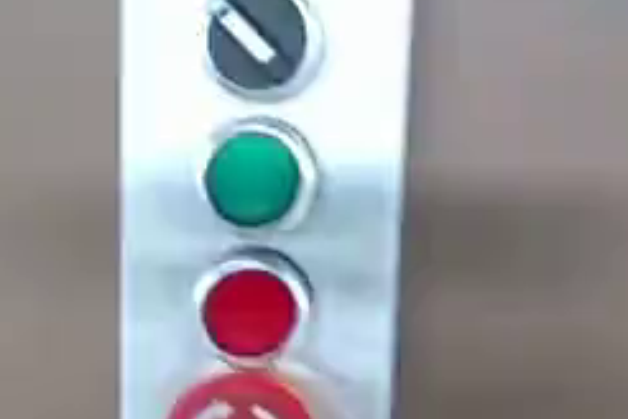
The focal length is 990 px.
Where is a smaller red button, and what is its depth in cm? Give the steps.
Position in the image: (248, 302)
Opposite edges: (200, 310), (302, 310)
Apparent span = 302 − 200 = 102 px
True span ≈ 2.5 cm
Distance = focal length × true span / apparent span = 990 × 2.5 / 102 = 24.3 cm
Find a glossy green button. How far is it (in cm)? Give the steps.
Position in the image: (254, 175)
Opposite edges: (205, 177), (302, 177)
Apparent span = 302 − 205 = 97 px
True span ≈ 2.3 cm
Distance = focal length × true span / apparent span = 990 × 2.3 / 97 = 23.5 cm
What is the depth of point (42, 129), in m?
0.316
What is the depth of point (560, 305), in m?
0.321
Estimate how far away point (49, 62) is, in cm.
31.1
